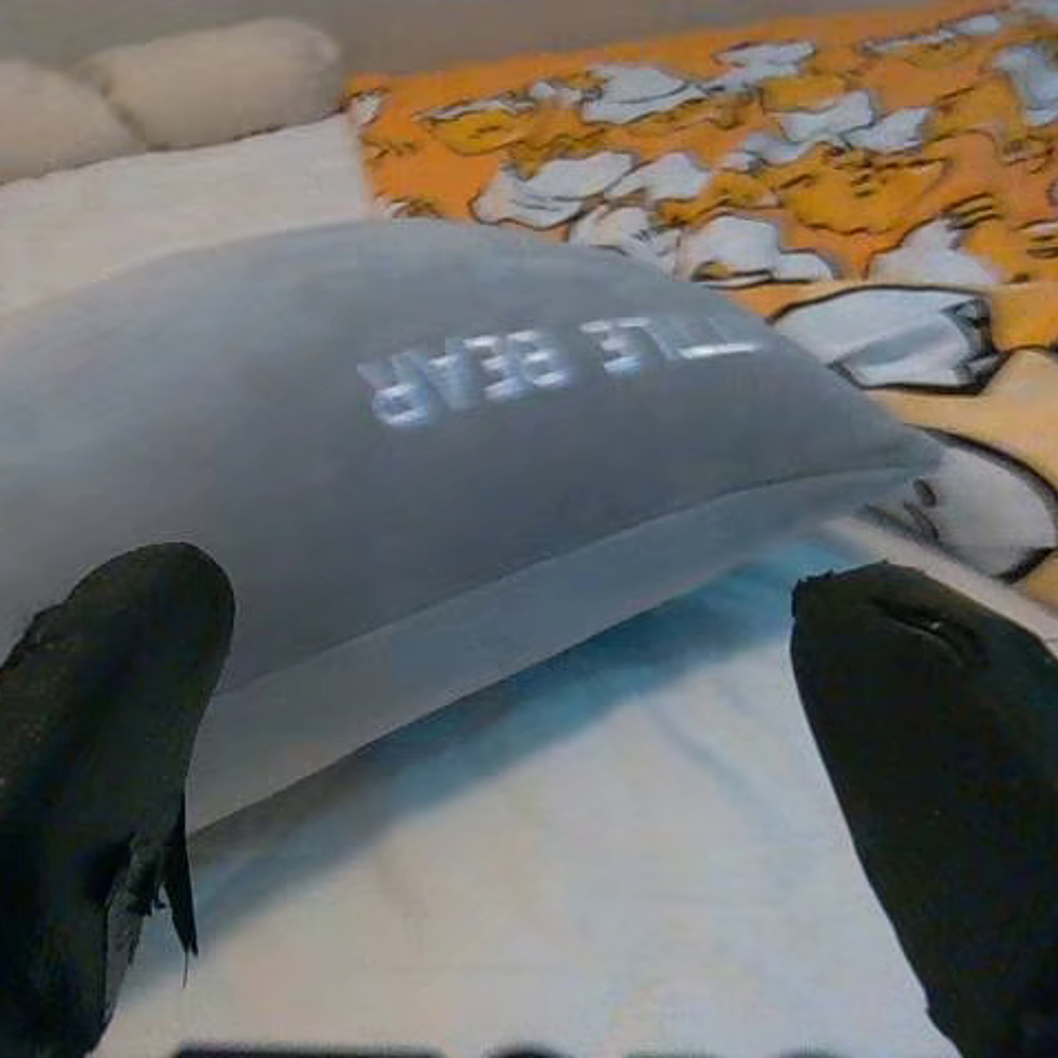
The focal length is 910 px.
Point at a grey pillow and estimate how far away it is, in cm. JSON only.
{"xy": [382, 461], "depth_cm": 24.3}
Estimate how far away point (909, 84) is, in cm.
84.8
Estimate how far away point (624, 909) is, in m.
0.276
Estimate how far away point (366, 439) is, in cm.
24.3
